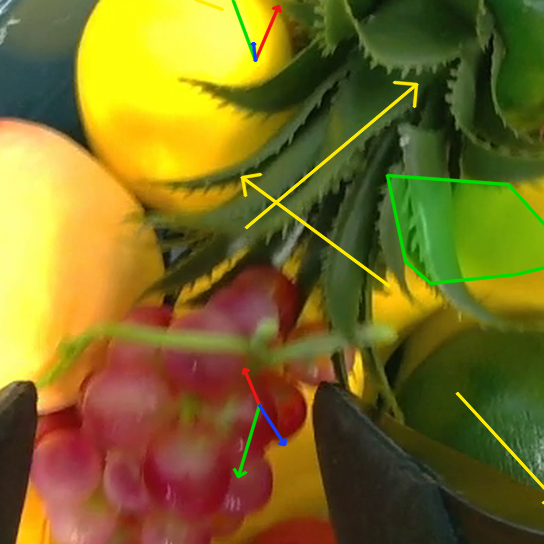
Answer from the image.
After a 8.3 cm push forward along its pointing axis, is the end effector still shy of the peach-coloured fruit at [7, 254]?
no
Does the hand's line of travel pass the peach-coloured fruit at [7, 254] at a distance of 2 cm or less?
no
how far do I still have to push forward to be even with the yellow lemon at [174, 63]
7.5 cm
